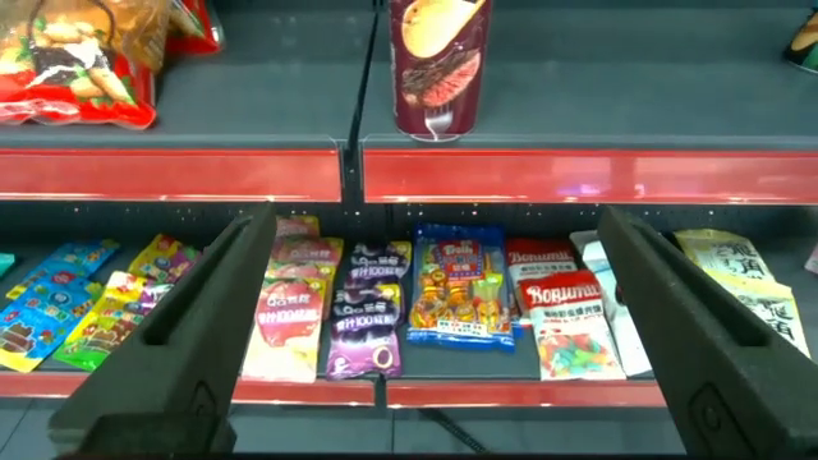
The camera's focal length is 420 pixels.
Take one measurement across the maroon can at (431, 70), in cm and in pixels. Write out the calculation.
True size ~ 6.0 cm
Edge pixels: (393, 70), (481, 70)
Size in pixels = 481 - 393 = 88 px
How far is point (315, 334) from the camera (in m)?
0.640
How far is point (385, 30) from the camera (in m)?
0.472
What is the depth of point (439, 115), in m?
0.296
